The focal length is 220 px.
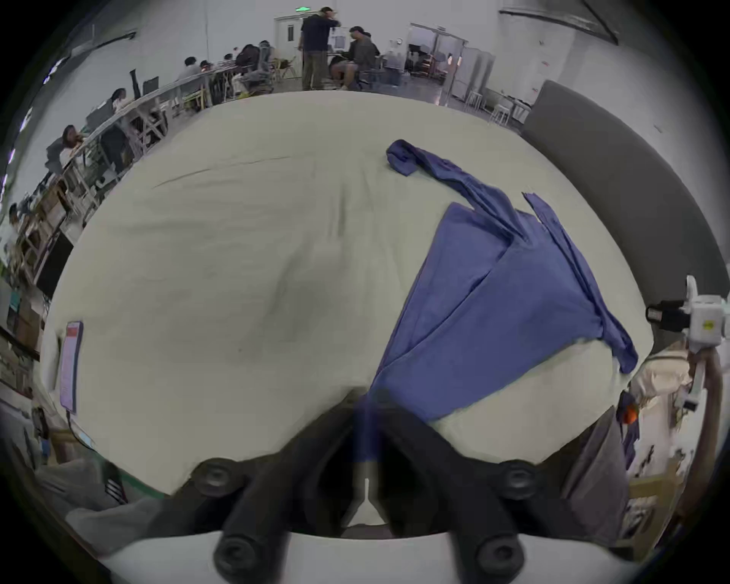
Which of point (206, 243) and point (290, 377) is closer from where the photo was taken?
point (290, 377)

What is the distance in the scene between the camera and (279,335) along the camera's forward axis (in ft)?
0.67

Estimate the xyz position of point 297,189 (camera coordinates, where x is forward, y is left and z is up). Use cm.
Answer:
(32.0, 11.2, 17.0)

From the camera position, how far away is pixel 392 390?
191 mm

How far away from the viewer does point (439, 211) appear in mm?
333

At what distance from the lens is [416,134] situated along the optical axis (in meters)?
0.53

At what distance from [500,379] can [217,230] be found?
0.42 m

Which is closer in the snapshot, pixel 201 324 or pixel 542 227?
pixel 201 324

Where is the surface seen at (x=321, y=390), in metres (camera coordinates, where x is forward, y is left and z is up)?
(0.184, 0.040, -0.090)

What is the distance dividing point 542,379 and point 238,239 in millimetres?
451

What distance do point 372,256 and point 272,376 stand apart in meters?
0.18

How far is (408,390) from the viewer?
0.19m

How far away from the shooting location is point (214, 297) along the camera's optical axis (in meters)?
0.21

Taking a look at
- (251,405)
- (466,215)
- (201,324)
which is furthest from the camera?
(466,215)

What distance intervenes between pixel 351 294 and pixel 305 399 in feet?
0.39

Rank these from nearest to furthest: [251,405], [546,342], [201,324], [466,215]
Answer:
[251,405]
[201,324]
[546,342]
[466,215]

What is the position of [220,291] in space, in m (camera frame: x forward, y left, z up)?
(0.217, 0.169, 0.001)

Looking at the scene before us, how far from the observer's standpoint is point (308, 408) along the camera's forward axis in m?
0.17

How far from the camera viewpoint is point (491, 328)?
9.17 inches

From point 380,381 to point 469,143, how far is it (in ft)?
2.54

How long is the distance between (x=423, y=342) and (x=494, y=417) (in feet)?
0.40

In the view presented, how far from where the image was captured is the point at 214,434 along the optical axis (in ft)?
0.47

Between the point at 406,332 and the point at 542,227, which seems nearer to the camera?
the point at 406,332
